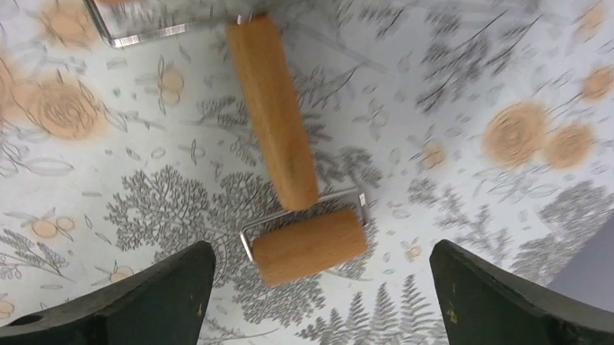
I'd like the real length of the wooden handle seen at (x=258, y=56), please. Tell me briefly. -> Around 9.0 cm long.
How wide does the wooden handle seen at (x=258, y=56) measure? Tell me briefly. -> Around 2.2 cm across.
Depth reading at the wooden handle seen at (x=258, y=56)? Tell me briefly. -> Close to 16.7 cm.
